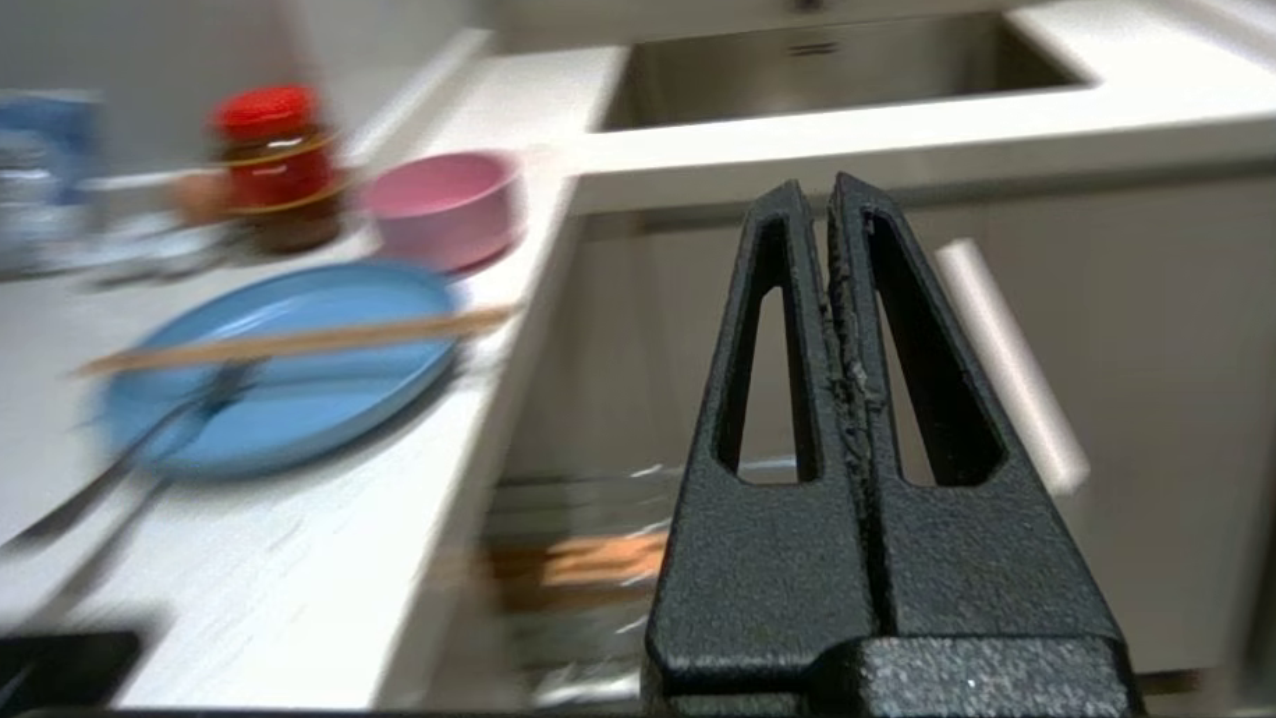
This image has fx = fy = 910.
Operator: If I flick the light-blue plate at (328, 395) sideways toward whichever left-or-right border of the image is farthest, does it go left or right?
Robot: right
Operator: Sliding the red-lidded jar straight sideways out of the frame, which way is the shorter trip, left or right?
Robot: left
